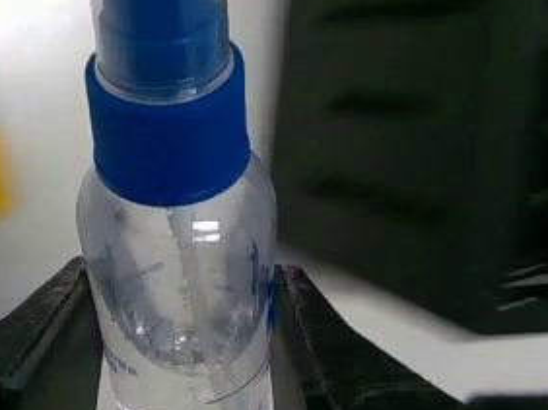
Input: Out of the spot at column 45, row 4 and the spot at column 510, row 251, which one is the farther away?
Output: spot at column 45, row 4
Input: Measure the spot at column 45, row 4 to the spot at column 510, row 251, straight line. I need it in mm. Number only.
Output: 180
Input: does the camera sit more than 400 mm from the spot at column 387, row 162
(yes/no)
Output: no
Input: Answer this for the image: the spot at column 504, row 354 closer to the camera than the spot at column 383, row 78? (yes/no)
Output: no
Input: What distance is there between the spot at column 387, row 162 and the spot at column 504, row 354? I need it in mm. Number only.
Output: 213
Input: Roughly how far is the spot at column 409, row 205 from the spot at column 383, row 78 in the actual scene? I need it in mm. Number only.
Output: 44
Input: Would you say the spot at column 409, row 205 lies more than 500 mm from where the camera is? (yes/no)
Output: no
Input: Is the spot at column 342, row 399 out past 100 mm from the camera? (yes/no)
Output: no
